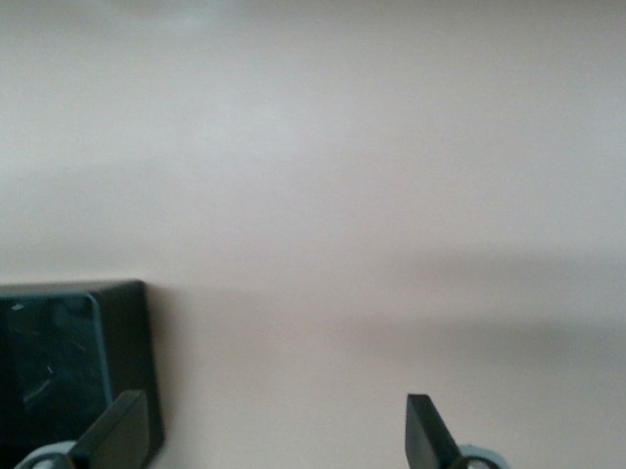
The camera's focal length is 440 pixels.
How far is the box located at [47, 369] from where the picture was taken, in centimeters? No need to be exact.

Roughly 55 centimeters from the viewpoint.

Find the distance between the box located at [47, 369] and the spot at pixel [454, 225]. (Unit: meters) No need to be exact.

About 0.53 meters, straight-line.

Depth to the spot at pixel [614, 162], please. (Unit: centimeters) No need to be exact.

Estimated at 42 centimeters.

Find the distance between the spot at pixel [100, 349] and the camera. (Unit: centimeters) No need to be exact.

The spot at pixel [100, 349] sits about 43 centimeters away.

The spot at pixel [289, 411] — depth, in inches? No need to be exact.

20 inches from the camera.

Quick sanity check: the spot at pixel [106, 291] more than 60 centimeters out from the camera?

no

